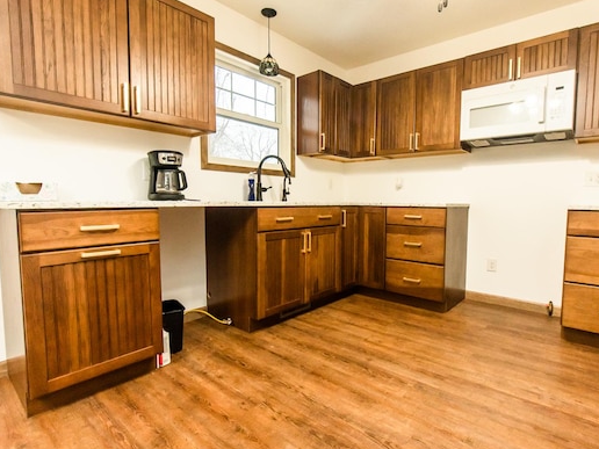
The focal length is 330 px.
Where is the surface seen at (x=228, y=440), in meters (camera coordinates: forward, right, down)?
(1.26, -0.26, 0.81)

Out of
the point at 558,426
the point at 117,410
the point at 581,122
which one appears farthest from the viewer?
the point at 581,122

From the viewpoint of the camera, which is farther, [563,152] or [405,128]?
[405,128]

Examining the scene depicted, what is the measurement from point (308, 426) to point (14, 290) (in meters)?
1.35

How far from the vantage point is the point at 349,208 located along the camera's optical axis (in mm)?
2944

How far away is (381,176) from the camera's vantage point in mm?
3539

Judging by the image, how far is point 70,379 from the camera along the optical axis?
1481 millimetres

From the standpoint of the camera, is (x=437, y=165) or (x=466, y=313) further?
(x=437, y=165)

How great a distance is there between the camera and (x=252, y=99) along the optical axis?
2.90 m

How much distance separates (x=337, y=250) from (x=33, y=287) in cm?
198

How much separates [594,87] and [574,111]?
18cm

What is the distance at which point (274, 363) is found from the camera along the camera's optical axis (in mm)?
1820

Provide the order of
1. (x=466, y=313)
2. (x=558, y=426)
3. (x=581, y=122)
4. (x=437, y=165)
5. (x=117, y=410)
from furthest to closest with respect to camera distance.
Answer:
1. (x=437, y=165)
2. (x=466, y=313)
3. (x=581, y=122)
4. (x=117, y=410)
5. (x=558, y=426)

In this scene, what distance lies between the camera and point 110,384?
1.65 metres

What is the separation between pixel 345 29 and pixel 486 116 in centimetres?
143

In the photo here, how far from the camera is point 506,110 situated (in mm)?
2339

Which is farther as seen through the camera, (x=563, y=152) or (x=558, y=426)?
(x=563, y=152)

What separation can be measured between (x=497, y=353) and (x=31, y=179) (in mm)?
2784

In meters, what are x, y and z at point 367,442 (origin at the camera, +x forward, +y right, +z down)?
(1.21, 0.26, 0.81)

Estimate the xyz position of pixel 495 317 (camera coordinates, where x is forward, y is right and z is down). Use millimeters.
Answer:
(2473, 1545, 729)

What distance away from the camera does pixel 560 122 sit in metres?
2.11

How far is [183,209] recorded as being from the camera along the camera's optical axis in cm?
248

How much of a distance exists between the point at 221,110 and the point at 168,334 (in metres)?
1.70
